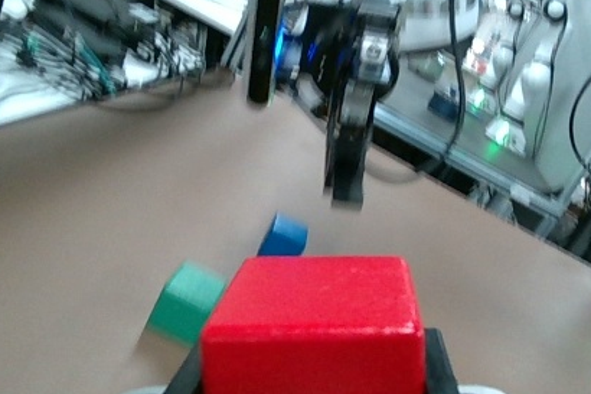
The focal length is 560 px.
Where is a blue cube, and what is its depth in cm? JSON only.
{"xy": [281, 237], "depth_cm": 70.4}
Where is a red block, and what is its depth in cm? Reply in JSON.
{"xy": [309, 373], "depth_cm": 12.1}
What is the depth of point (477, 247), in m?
1.194
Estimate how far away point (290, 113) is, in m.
1.431
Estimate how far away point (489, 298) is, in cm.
97.9
